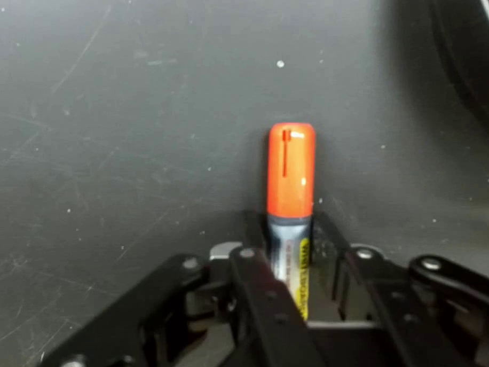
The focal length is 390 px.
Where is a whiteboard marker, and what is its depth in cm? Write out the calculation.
Location: (290, 195)
Opposite edges: (267, 220), (311, 221)
Size in pixels = √((311 − 267)² + (221 − 220)²) = 44 px
Physical size ≈ 1.7 cm
Distance from the camera = focal length × physical size ÷ size in pixels = 390 × 1.7 ÷ 44 = 15.1 cm
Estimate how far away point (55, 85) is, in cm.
16.4
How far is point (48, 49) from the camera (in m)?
0.161
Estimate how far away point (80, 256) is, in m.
0.184
